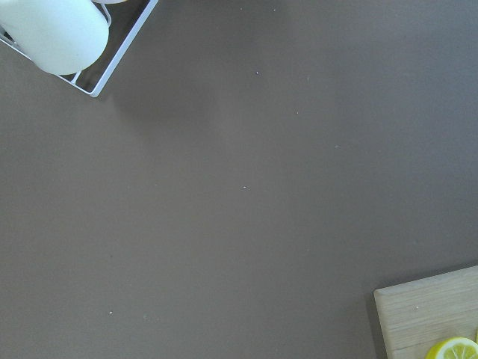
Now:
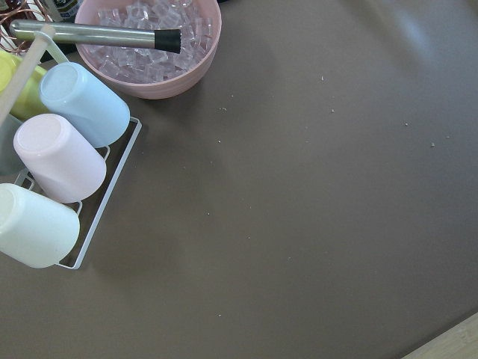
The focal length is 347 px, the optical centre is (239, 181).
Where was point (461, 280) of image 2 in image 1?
out of view
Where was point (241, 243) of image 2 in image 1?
[287, 116]
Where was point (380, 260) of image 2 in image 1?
[437, 175]
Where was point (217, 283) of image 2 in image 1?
[250, 152]
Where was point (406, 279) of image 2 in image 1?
[459, 202]
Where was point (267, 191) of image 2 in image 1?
[333, 64]
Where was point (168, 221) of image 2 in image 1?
[209, 68]
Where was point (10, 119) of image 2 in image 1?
out of view
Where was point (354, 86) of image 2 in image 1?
out of view
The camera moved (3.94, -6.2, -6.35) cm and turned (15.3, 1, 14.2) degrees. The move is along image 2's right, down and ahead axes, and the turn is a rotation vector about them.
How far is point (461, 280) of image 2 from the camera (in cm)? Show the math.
In image 1: out of view, so can't triangulate
Depth by eye ≈ 46.0 cm
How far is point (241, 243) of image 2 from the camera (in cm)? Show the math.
In image 1: (287, 116)
Lens distortion: small
Without the rotation = (287, 116) rotated by (-15.3, -1, -14.2) degrees = (274, 200)
Shift in y = 200 - 243 = -43 px
Pixels from centre = 200 - 181 = 19 px
Depth = (focal length × move down - pixels from centre × move ahead) / shift = (347 × (-6.2) - 19 × (-6.35)) / (-43) = (-2151.4 - (-120.65)) / (-43) = -2030.75 / (-43) = 47.2 cm
